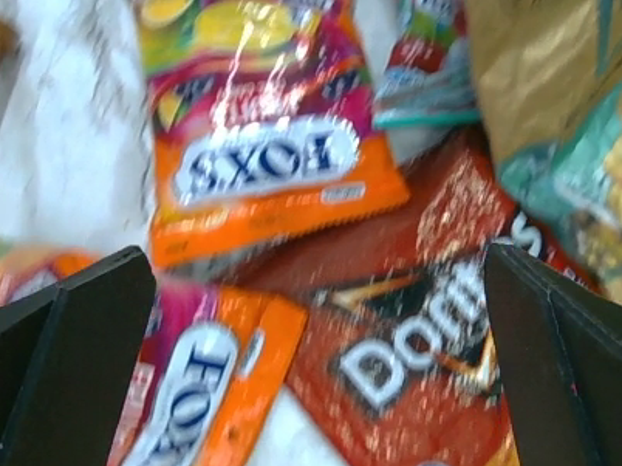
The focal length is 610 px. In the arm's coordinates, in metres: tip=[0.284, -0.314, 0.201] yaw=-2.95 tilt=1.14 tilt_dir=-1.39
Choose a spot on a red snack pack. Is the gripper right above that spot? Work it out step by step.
Red snack pack: pixel (393, 373)
Going straight down, the gripper lands at: (325, 304)
Gap right in the picture: about 0.033 m
Gap up in the picture: about -0.034 m
Picture right, in the arm's axes = (cos(yaw), sin(yaw)) = (cos(-2.95), sin(-2.95)) = (-0.982, -0.190)
Picture up, in the arm's axes = (-sin(yaw), cos(yaw)) = (0.190, -0.982)
Move = gap right * picture right + gap up * picture up = 0.033 * (-0.982, -0.190) + (-0.034) * (0.190, -0.982) = (-0.039, 0.027) m
New position = tip + move = (0.284, -0.314) + (-0.039, 0.027) = (0.245, -0.287) m
Length of the move = sqrt((-0.039)^2 + 0.027^2) = 0.047 m
Lined up (within 0.02 m)? 0.047 >= 0.02, so no
